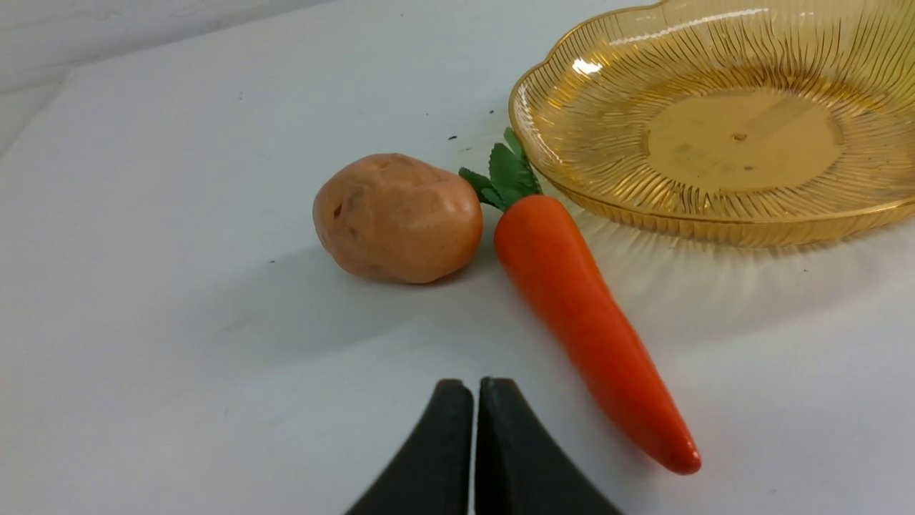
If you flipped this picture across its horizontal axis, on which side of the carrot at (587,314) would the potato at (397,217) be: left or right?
left
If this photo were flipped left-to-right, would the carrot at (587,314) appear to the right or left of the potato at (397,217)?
left
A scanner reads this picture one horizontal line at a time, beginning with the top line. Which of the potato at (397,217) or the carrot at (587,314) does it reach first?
the potato
